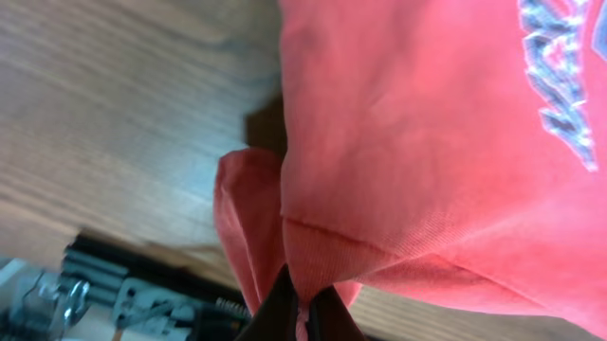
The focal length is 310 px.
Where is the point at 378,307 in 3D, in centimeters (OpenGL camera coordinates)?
(7.3, -13.5, -30.5)

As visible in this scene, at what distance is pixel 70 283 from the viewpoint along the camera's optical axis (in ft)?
0.843

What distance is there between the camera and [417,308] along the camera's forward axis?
1.000 feet

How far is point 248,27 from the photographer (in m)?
0.187

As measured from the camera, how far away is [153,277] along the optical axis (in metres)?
0.255

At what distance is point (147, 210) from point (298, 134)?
152mm

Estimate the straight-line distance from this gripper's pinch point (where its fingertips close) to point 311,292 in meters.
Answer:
0.020

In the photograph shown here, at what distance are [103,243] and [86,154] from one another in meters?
0.086

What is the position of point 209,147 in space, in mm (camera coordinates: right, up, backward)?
(-70, 18, -224)

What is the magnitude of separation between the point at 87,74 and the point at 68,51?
1.6cm

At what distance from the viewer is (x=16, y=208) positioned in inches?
9.83

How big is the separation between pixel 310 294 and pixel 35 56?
235mm

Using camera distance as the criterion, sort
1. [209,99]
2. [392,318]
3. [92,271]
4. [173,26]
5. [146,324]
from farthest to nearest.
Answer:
[392,318] > [146,324] > [92,271] > [209,99] > [173,26]

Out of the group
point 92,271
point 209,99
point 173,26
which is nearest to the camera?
point 173,26

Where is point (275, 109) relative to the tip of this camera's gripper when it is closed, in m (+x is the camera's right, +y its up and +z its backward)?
(-0.019, 0.076, -0.115)

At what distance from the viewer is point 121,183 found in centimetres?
23.8

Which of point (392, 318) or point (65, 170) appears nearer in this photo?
point (65, 170)

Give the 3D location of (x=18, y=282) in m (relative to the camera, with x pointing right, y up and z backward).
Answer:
(-0.264, -0.103, -0.282)

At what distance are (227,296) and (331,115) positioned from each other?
0.678 feet

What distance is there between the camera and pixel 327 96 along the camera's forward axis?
186 millimetres

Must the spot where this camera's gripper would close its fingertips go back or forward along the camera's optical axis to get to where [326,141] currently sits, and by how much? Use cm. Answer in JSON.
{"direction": "forward", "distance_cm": 8.9}

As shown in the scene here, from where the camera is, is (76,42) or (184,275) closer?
(76,42)

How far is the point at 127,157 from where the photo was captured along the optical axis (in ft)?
0.748

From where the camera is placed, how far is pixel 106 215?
0.828ft

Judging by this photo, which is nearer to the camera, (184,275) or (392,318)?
(184,275)

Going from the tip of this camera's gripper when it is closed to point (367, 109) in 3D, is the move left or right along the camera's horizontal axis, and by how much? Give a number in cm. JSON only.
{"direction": "right", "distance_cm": 4.0}
